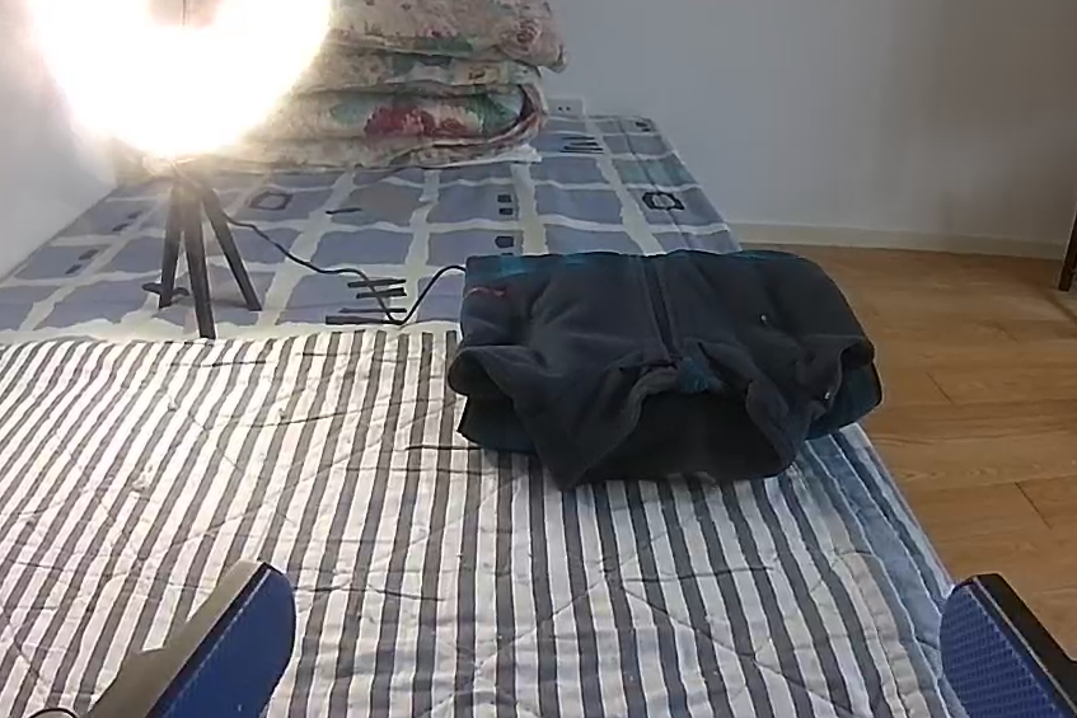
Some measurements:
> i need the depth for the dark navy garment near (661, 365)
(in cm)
about 54.7 centimeters
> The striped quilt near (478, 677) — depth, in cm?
about 37.5 centimeters
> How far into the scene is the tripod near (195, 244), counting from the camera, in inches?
about 26.8 inches
